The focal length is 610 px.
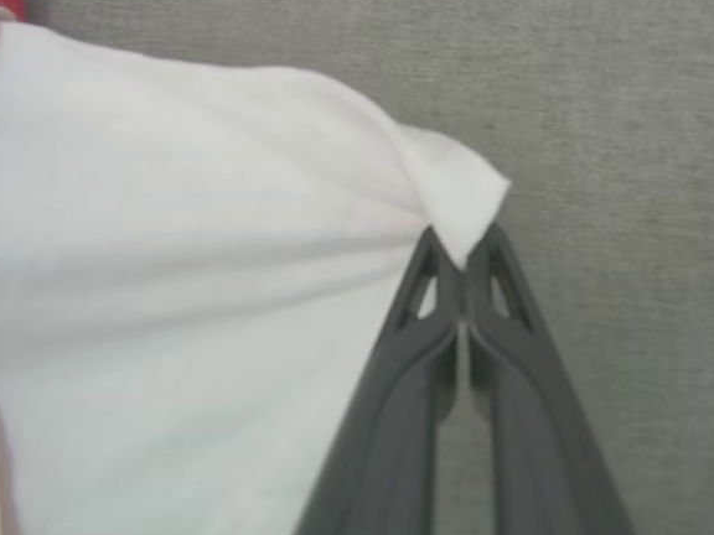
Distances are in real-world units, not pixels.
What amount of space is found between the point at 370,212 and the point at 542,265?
0.052 meters

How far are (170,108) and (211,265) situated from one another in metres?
0.040

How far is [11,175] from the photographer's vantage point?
0.159 m

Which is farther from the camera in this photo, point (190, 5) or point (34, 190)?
point (190, 5)

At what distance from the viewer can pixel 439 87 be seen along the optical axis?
0.546 feet

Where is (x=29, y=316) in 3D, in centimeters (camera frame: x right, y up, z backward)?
(-7.8, -1.1, -16.0)

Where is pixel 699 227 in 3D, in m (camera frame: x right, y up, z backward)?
(0.090, 0.010, -0.148)

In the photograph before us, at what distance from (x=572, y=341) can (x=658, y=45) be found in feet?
0.292

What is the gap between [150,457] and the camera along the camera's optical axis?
154 mm

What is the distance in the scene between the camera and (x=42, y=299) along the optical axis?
157 millimetres

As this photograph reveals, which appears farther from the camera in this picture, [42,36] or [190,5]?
[190,5]

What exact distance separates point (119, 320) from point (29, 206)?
0.114ft

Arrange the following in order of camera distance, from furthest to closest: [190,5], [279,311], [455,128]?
1. [190,5]
2. [455,128]
3. [279,311]

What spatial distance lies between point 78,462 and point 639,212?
6.05 inches

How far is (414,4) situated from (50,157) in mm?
105

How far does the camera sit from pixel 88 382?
16.1 cm

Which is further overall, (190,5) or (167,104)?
(190,5)

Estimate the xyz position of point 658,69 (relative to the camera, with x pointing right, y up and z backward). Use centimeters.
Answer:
(8.5, 5.6, -15.7)

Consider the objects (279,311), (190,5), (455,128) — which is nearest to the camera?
(279,311)

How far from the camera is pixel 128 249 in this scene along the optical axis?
0.483 ft

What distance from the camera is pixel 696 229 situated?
0.148 meters

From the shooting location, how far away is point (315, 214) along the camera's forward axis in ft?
0.446

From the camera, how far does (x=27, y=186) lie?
6.17 inches
